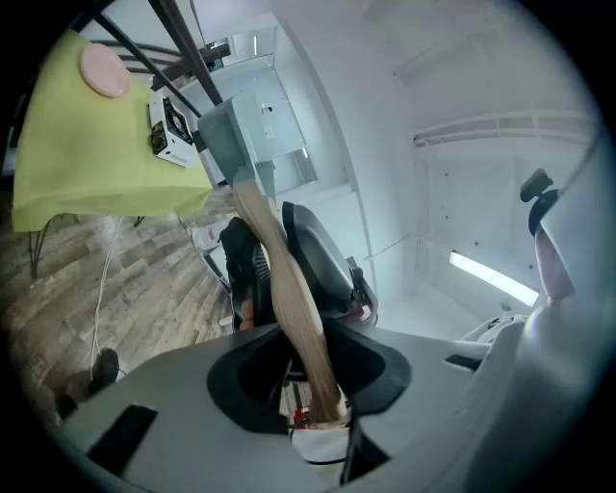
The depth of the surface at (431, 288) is 241.1cm.
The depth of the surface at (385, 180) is 192.3cm.
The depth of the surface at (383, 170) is 186.4cm.
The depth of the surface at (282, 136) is 314.2cm.
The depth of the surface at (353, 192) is 193.3cm.
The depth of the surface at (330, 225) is 202.7cm.
